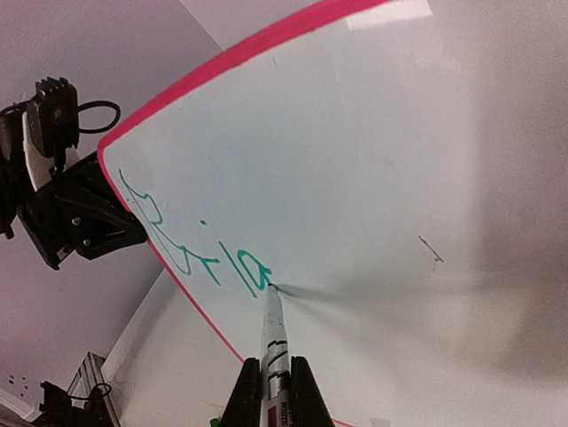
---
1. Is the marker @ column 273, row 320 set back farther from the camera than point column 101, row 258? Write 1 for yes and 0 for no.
0
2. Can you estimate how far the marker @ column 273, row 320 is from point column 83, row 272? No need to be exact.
About 59 cm
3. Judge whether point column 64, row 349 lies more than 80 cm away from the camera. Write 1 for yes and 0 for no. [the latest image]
0
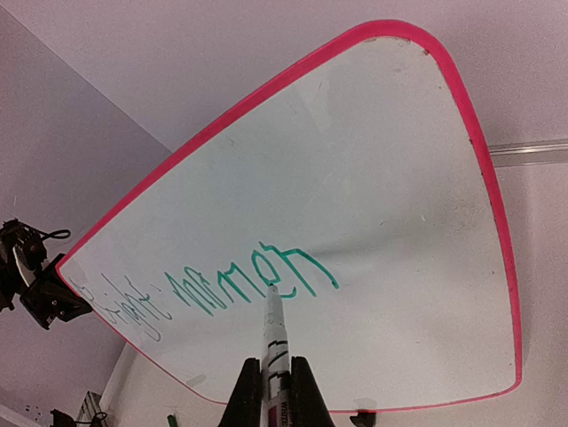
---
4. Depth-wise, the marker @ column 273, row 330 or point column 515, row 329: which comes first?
The marker @ column 273, row 330
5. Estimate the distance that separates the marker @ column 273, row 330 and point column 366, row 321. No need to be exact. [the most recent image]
About 9 cm
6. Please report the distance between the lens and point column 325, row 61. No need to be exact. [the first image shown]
About 7 cm
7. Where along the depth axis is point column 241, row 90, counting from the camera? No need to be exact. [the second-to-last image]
About 9 cm
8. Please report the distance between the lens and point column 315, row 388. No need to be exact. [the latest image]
About 7 cm
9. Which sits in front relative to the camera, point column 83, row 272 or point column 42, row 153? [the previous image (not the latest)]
Point column 42, row 153
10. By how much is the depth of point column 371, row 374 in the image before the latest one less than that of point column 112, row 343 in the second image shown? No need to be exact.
56 cm
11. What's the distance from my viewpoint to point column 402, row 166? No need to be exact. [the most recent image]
About 11 cm
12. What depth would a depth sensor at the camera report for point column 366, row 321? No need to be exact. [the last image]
About 18 cm
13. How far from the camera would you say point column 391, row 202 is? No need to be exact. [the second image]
About 13 cm
